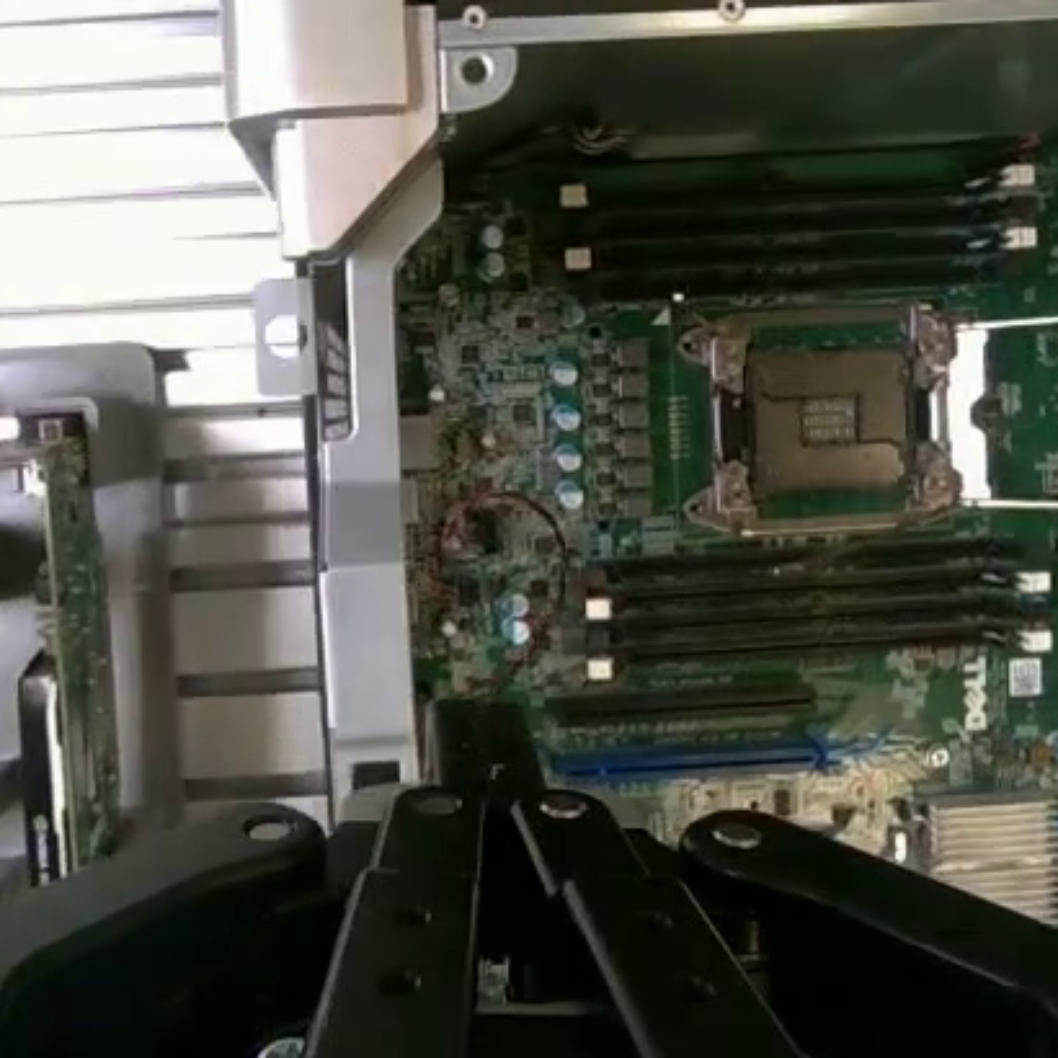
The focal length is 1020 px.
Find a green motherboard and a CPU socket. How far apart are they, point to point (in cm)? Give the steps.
Green motherboard: at (816, 463), depth ≈ 34.8 cm
CPU socket: at (827, 396), depth ≈ 34.7 cm
Offset across the image ≈ 2.3 cm
Depth offset = 34.8 - 34.7 = 0.1 cm
Distance = sqrt(offset across the image^2 + depth offset^2) = sqrt(2.3^2 + 0.1^2) = 2.3 cm
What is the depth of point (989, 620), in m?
0.347
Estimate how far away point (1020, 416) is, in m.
0.349
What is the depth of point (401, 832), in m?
0.104
